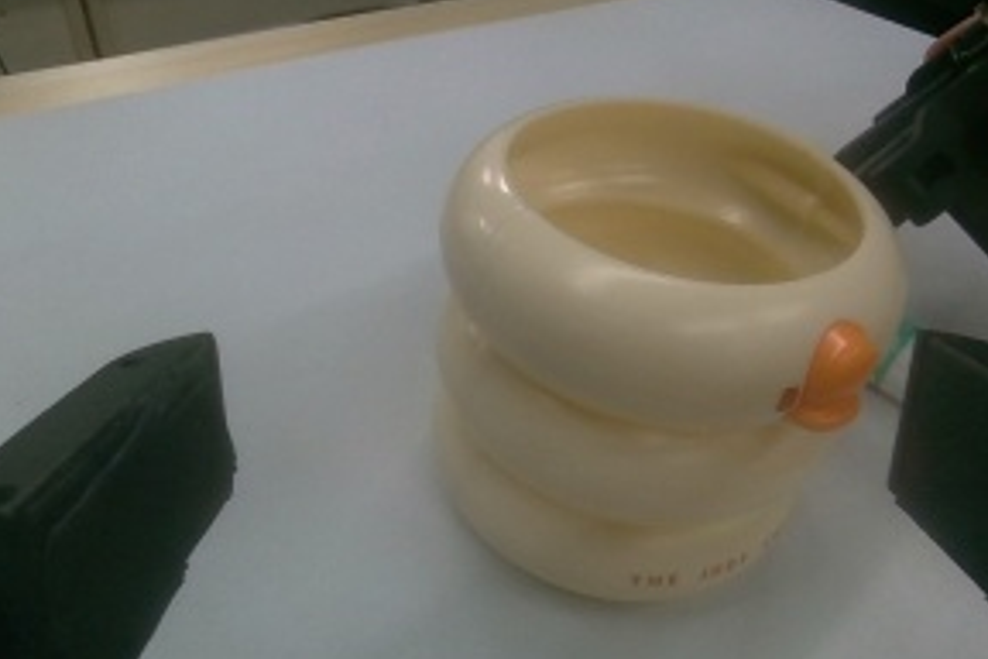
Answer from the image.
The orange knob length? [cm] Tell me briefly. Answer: Tip to tip, the orange knob measures about 2.0 cm.
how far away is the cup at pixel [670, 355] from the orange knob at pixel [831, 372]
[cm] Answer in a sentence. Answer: The estimated distance from the cup to the orange knob is 3.0 cm.
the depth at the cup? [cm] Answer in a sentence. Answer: The distance between the lens and the cup is 13.4 cm.
